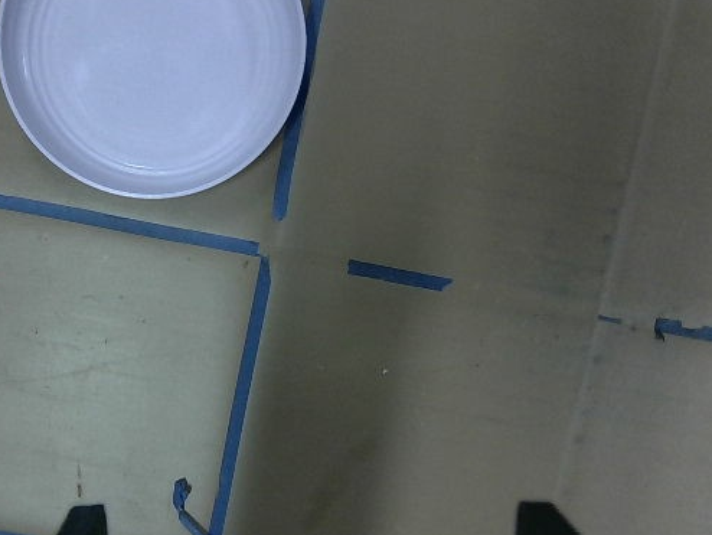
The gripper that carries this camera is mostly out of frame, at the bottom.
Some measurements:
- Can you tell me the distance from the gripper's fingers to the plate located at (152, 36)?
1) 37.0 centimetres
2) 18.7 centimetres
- 1
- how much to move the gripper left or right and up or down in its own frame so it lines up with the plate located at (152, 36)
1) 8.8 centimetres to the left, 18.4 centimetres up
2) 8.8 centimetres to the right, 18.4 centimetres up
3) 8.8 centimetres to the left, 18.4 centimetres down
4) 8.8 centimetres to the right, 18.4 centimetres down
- 1
